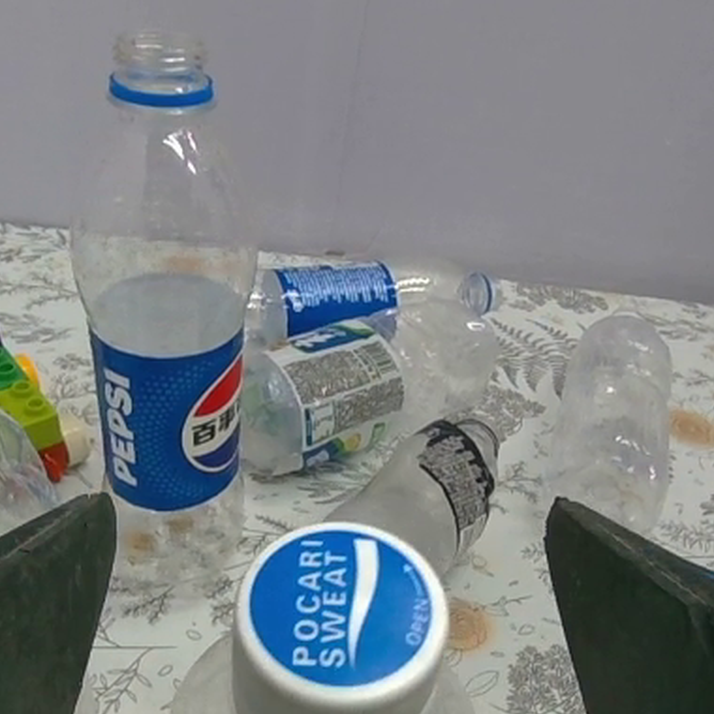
What's the minimum gripper opening that fits around the bottle at column 162, row 252?
a: 5.5cm
b: 11.3cm
a
In this picture, how far from the camera is the bottle at column 162, row 252?
a: 45.1cm
b: 23.4cm
b
